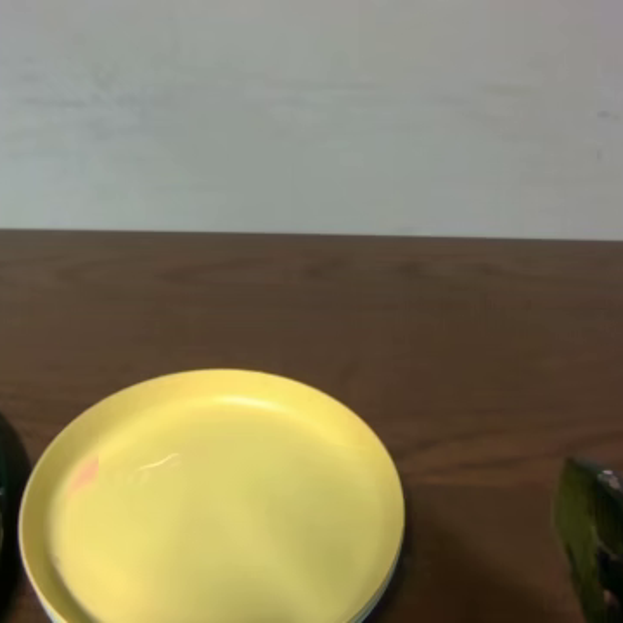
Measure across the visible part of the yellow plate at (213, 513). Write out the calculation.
Physical size ≈ 19.1 cm
Opposite edges: (25, 496), (402, 496)
Apparent size = 402 − 25 = 377 px
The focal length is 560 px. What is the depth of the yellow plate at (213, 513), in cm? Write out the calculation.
Depth = focal length × physical size ÷ apparent size = 560 × 19.1 ÷ 377 = 28.4 cm
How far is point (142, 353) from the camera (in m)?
0.43
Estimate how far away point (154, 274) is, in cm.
55.3
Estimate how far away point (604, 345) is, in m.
0.44
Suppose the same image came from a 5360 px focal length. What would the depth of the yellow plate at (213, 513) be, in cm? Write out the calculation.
Depth = focal length × physical size ÷ apparent size = 5360 × 19.1 ÷ 377 = 271.6 cm
